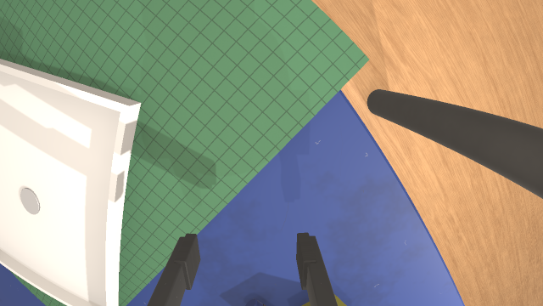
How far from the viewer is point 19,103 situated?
0.151 metres

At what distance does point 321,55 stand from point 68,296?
0.971ft

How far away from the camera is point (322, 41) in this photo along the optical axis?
5.90 inches

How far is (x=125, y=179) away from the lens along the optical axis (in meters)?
0.170

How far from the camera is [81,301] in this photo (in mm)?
199

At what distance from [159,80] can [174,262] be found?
0.102 m

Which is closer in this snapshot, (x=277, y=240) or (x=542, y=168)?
(x=277, y=240)

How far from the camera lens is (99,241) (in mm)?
182

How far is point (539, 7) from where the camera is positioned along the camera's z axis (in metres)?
0.770

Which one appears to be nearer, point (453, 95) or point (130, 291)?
point (130, 291)

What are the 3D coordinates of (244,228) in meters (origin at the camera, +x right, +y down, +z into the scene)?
(-0.018, 0.050, 0.185)

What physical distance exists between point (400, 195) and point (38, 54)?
276 mm

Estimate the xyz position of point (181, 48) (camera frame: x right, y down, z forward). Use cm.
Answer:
(-5.2, -6.0, 15.0)

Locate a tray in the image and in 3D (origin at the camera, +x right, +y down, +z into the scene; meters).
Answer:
(64, 183), at (-0.153, 0.022, 0.169)

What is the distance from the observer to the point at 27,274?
0.189m

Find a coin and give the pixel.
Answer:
[30, 201]

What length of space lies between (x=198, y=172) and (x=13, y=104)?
161mm

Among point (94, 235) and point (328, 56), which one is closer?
point (328, 56)

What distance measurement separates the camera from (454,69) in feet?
2.854
